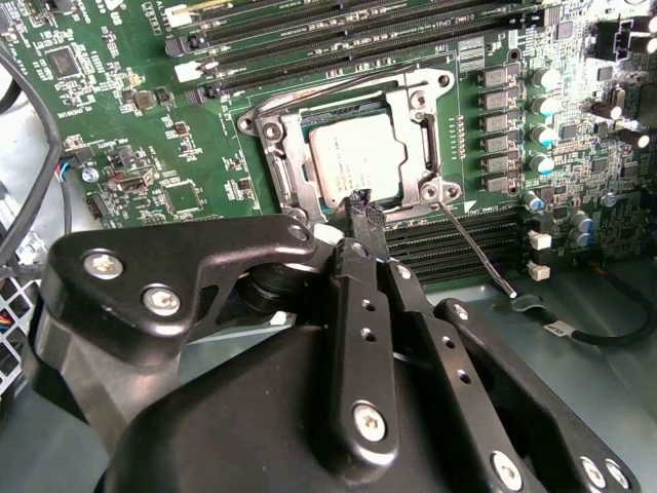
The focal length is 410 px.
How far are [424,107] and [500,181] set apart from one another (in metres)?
0.055

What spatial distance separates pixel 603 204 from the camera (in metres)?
0.214

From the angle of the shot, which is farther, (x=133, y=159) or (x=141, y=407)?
(x=133, y=159)

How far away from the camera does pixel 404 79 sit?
183 mm

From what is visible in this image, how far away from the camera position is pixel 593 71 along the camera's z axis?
183 millimetres

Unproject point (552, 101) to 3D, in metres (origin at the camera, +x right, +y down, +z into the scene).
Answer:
(0.103, -0.065, 0.183)

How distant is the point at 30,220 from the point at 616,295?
11.23 inches

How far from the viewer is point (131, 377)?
2.62 inches

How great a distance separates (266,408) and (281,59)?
0.516ft

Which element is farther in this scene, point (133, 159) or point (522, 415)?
point (133, 159)

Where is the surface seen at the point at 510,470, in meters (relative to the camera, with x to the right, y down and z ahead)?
(0.030, 0.037, 0.066)

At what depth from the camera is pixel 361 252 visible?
0.413ft

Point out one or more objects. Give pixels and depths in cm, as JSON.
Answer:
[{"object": "cpu cover", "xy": [418, 144], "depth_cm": 19.4}]

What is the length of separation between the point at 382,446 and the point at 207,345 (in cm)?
20.1

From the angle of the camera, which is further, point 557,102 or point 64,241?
point 557,102

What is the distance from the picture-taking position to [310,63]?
0.591 ft

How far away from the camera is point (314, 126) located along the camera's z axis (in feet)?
0.628

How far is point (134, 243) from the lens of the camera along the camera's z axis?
0.081 metres
